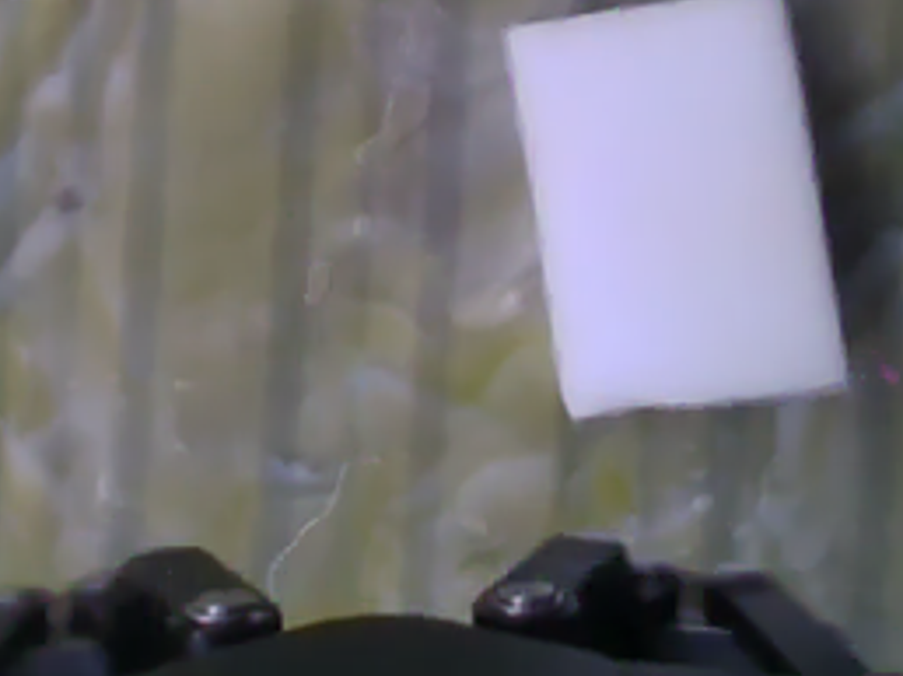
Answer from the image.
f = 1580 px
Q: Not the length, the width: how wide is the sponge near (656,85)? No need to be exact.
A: 7 cm.
